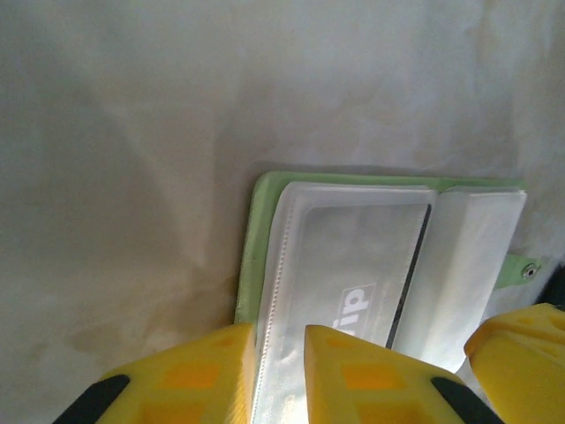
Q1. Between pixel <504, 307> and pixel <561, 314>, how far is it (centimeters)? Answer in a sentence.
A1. The distance from pixel <561, 314> to pixel <504, 307> is 11.2 centimeters.

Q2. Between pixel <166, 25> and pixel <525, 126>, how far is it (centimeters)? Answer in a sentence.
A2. The distance from pixel <525, 126> to pixel <166, 25> is 16.1 centimeters.

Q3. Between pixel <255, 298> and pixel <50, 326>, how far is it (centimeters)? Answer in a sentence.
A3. The distance from pixel <50, 326> to pixel <255, 298> is 4.9 centimeters.

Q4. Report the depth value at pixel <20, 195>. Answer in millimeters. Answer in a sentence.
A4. In camera coordinates, pixel <20, 195> has a depth of 61 millimeters.

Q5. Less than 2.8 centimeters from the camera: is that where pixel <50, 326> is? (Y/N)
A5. N

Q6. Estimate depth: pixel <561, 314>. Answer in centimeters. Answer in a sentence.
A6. The camera is separated from pixel <561, 314> by 12.0 centimeters.

